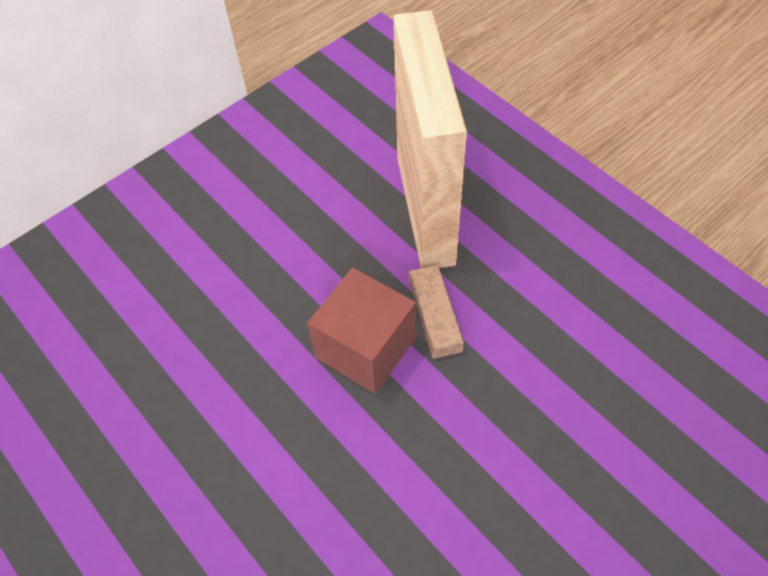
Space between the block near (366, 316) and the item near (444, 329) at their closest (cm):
0.6
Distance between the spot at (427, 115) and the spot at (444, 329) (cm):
12.4
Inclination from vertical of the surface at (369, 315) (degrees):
90
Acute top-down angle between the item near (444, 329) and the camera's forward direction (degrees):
10
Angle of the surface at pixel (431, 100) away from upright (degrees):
90
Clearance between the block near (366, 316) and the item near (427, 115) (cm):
4.2
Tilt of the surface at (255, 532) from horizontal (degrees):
0
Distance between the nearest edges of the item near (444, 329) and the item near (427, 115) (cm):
0.5
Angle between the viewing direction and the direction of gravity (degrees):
32
